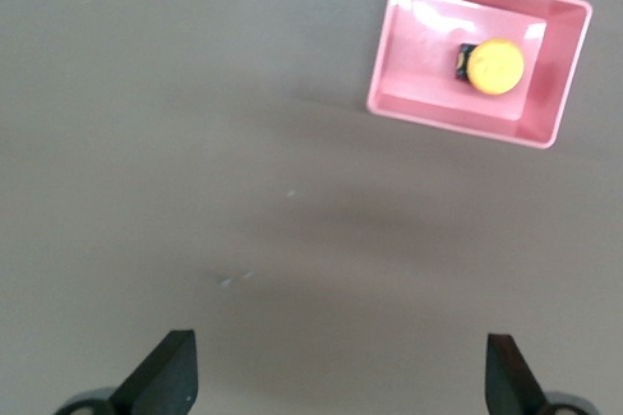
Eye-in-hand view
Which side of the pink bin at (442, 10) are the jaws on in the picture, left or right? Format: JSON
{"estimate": "left"}
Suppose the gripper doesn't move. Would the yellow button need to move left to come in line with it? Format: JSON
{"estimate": true}
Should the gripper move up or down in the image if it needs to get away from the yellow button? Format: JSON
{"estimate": "down"}
